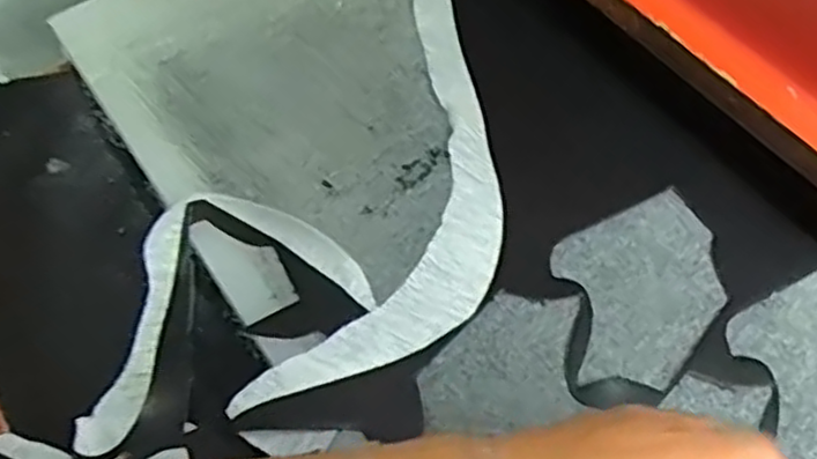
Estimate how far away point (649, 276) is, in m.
0.478
